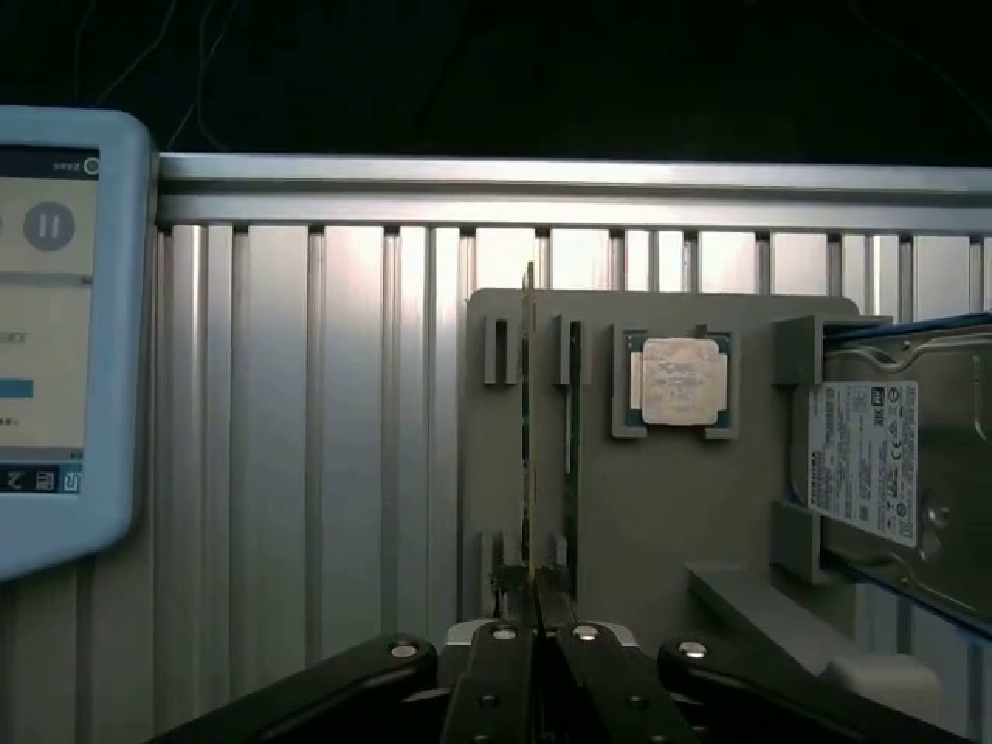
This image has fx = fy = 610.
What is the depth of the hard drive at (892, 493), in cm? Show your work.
Physical size ≈ 10.4 cm
Opposite edges: (892, 326), (892, 588)
Apparent size = 588 - 326 = 262 px
Distance = focal length · physical size / apparent size = 610 · 10.4 / 262 = 24.2 cm
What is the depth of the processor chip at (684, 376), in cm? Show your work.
Physical size ≈ 4.3 cm
Opposite edges: (684, 338), (684, 425)
Apparent size = 425 - 338 = 87 px
Distance = focal length · physical size / apparent size = 610 · 4.3 / 87 = 30.1 cm
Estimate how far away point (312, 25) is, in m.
1.138
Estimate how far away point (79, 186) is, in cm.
28.8
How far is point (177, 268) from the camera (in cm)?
31.8
